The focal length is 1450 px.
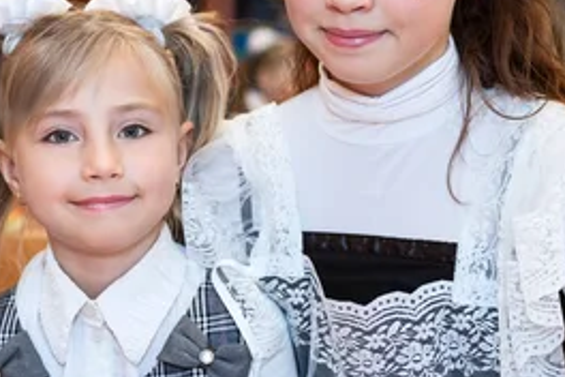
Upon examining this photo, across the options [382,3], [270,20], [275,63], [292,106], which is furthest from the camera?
[270,20]

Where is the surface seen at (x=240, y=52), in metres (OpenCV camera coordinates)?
(-0.21, -0.69, 7.30)

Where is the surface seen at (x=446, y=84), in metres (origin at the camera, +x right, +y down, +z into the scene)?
(0.18, -0.11, 1.58)

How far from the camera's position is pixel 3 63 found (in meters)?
1.60

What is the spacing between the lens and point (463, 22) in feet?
5.47

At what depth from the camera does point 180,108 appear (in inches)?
62.4

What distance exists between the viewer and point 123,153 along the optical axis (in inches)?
57.8

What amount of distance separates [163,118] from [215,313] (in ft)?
0.69

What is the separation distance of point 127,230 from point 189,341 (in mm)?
132

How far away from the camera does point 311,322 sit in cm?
160

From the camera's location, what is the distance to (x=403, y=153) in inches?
62.0

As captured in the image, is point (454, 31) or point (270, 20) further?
point (270, 20)

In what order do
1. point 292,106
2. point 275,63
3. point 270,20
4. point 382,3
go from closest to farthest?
point 382,3 → point 292,106 → point 275,63 → point 270,20

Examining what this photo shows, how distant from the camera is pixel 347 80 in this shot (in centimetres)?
150

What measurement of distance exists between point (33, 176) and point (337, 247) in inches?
13.5

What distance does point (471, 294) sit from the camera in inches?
59.6

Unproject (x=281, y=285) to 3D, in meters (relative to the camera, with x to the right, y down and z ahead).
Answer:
(0.00, 0.11, 1.58)

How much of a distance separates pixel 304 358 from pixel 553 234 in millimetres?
354

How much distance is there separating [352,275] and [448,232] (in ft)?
0.38

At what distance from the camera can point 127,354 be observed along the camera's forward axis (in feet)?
4.83

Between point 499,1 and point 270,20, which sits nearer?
point 499,1

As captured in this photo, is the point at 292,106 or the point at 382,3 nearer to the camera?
the point at 382,3

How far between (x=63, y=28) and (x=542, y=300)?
1.87ft
